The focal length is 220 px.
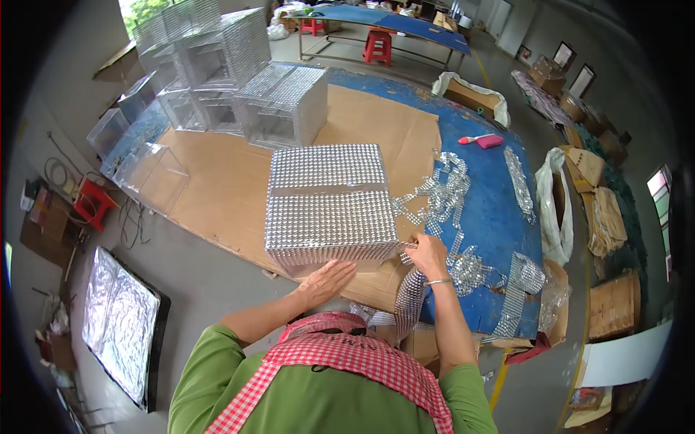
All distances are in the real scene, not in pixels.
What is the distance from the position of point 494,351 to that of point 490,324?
0.890 meters

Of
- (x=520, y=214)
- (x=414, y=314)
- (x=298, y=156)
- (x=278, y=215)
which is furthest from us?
(x=520, y=214)

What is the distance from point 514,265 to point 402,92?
0.995 meters

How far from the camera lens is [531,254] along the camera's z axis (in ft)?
2.248

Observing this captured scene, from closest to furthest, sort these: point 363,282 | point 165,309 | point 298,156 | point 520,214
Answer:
point 298,156, point 363,282, point 520,214, point 165,309

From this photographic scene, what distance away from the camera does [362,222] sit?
0.436 m

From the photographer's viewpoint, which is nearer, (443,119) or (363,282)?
(363,282)

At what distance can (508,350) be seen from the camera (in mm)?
674

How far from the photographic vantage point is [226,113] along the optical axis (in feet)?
2.807

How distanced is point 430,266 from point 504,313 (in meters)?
0.500

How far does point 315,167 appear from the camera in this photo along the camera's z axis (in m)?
0.485

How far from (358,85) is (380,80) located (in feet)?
0.554

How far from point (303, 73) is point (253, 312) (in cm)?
74.5

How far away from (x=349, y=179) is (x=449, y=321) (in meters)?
0.352

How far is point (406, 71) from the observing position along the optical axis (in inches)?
79.46

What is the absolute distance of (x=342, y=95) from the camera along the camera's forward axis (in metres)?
0.956

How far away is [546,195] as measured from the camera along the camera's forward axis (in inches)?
31.53

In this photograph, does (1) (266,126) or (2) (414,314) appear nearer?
(2) (414,314)

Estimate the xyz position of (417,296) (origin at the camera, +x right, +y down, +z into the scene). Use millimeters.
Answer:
(189, 197, 535)

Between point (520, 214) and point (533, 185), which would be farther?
point (533, 185)

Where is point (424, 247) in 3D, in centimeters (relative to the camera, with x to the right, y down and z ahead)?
(15.6, 5.3, 41.8)

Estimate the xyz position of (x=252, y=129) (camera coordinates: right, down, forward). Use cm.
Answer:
(-35.5, -34.9, 75.4)

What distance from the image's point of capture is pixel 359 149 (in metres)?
0.512
